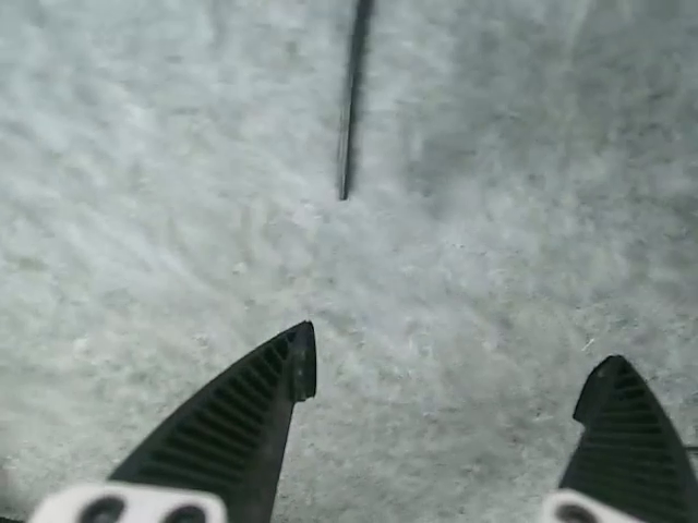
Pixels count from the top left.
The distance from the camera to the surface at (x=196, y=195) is 15.1cm.
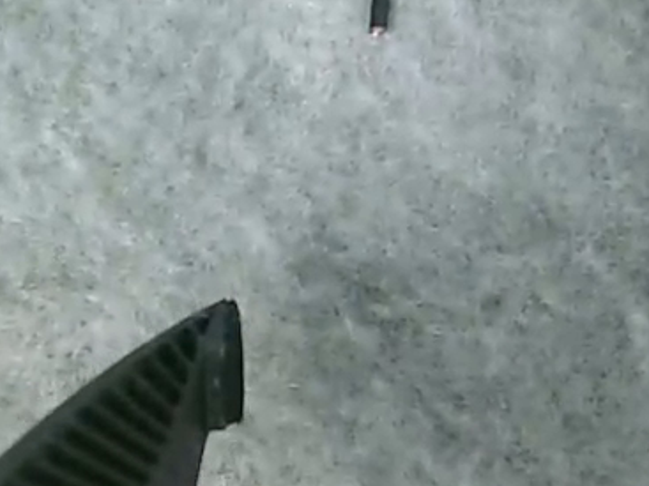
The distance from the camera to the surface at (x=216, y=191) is 14.3cm.
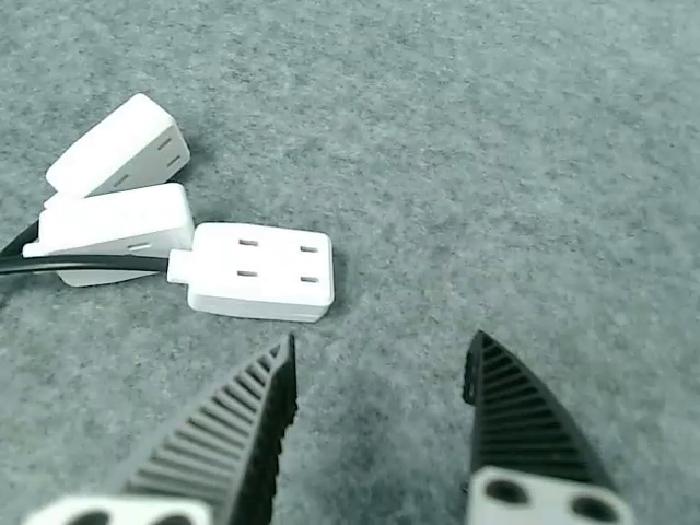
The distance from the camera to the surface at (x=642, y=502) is 17.0cm.
